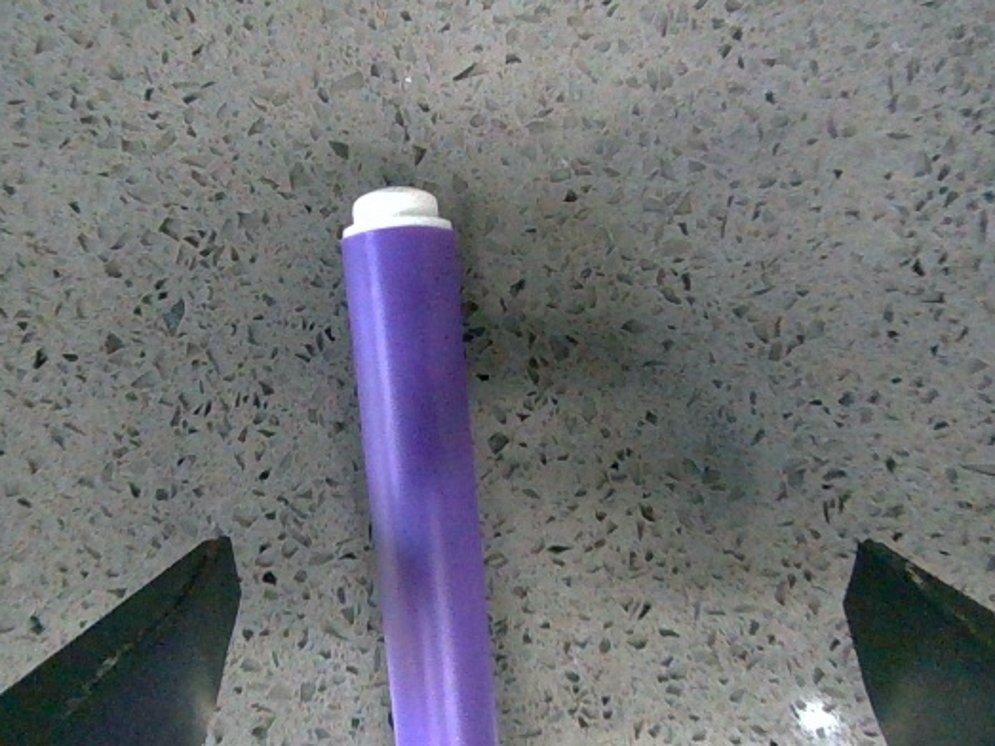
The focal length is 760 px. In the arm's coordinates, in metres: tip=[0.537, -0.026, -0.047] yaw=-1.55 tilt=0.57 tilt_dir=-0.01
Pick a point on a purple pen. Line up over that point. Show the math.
Purple pen: pixel (398, 248)
Going straight down, the gripper lands at: (521, 553)
Offset right in the image ≈ -0.019 m
Offset up in the image ≈ 0.042 m
Image right, in the arm's axes = (cos(yaw), sin(yaw)) = (cos(-1.55), sin(-1.55)) = (0.021, -1.000)
Image up, in the arm's axes = (-sin(yaw), cos(yaw)) = (1.000, 0.021)
Move = offset right × image right + offset up × image up = -0.019 × (0.021, -1.000) + 0.042 × (1.000, 0.021) = (0.042, 0.020) m
Target = tip + move = (0.537, -0.026) + (0.042, 0.020) = (0.579, -0.006) m
Length of the move = √(0.042² + 0.020²) = 0.047 m
Already lined up (within 0.02 m)? 0.047 ≥ 0.02, so no
